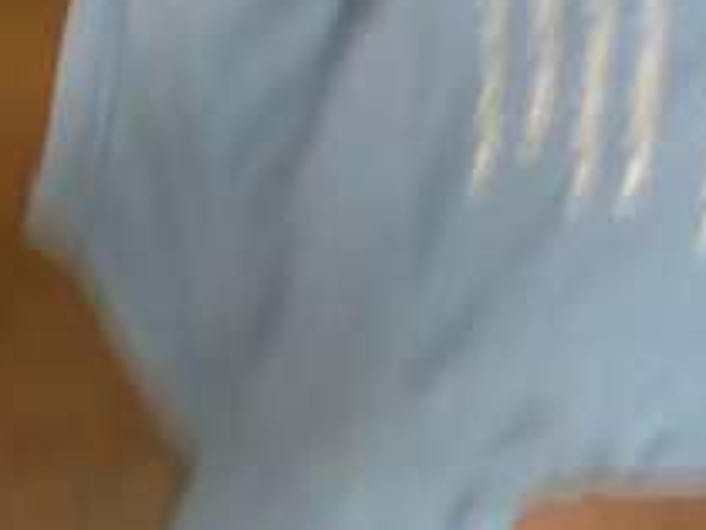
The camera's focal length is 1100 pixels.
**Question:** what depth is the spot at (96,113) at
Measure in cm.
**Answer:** Roughly 42.1 cm from the viewpoint.

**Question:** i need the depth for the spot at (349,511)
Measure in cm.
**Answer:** Depth: 43.7 cm.

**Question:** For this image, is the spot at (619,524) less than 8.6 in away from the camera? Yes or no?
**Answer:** No

